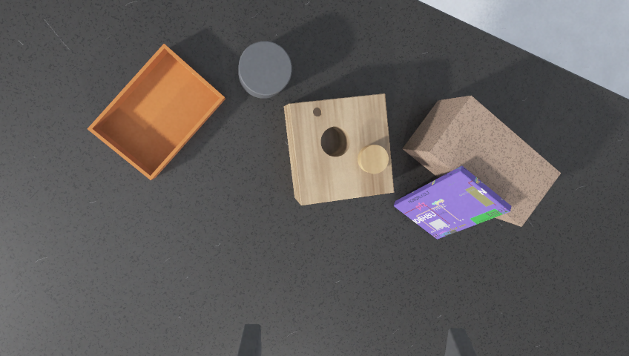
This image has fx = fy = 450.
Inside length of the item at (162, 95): 87 mm
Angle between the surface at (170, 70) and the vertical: 90 deg
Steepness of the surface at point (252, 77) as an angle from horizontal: 0 deg
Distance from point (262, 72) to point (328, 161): 89 mm
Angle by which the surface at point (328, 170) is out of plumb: 90 deg
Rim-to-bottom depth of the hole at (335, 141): 37 mm
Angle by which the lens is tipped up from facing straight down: 11 deg
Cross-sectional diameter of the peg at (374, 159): 24 mm
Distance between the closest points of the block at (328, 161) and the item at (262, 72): 12 mm
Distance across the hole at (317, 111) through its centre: 8 mm
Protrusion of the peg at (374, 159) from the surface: 9 mm
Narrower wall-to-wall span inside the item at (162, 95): 58 mm
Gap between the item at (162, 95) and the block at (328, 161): 52 mm
